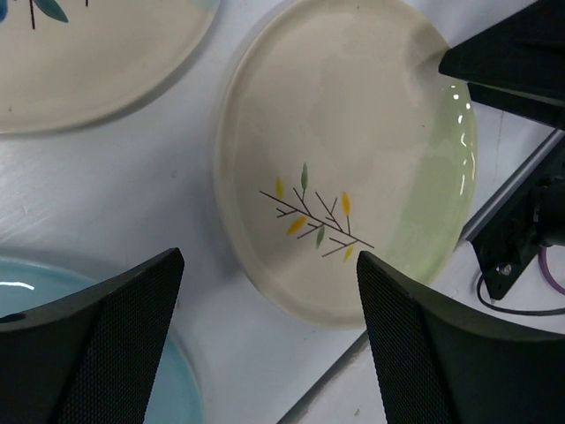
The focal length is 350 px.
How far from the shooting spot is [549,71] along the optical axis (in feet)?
0.520

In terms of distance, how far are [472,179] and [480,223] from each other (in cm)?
5.0

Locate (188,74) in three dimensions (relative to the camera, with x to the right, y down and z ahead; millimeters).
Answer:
(-45, -67, 166)

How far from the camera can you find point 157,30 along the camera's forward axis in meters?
0.155

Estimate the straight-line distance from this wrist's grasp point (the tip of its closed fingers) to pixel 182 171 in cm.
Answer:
6.2

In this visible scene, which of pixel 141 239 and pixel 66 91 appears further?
pixel 141 239

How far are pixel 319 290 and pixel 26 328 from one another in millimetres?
173

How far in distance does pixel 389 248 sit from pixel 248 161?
0.123 metres

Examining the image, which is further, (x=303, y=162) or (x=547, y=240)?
(x=547, y=240)

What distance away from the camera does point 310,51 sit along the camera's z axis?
0.639ft

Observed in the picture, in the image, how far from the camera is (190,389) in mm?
180

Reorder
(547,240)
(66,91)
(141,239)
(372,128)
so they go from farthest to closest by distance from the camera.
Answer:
(547,240) > (372,128) > (141,239) > (66,91)

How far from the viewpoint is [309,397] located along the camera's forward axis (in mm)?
229

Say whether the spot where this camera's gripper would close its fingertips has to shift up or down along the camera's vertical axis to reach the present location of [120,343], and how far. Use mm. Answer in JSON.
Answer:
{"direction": "down", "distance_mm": 17}

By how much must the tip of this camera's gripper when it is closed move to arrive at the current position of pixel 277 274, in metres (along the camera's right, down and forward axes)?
(0.004, 0.018, 0.054)

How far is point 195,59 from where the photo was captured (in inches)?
6.56

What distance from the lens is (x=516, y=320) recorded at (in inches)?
13.74

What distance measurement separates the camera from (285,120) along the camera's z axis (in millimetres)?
193

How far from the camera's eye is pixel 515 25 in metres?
0.168

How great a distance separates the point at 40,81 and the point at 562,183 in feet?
1.263

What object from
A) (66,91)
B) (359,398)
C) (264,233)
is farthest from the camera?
(359,398)

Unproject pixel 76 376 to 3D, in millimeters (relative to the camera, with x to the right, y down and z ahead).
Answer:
(-44, 35, 74)

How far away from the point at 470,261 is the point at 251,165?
21.3cm

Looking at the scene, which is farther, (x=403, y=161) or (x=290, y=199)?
(x=403, y=161)

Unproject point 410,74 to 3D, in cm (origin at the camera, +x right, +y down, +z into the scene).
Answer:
(8.8, -9.5, 23.3)

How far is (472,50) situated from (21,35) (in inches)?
8.20

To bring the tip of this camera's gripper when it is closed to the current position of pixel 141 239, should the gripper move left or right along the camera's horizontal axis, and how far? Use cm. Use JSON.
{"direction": "left", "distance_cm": 6.1}
